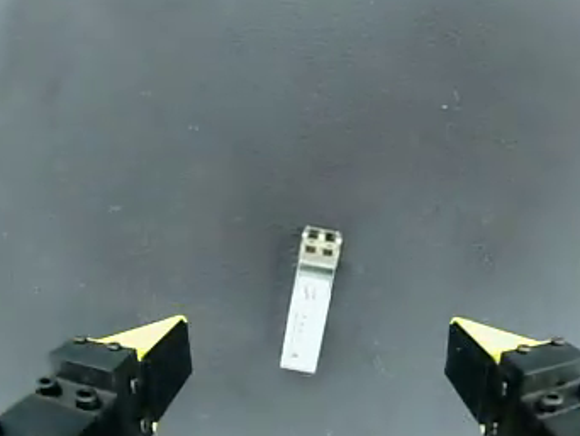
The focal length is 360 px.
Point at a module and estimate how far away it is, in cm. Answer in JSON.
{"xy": [311, 299], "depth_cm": 12.3}
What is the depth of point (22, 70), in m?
0.135
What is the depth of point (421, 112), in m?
0.133
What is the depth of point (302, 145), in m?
0.133
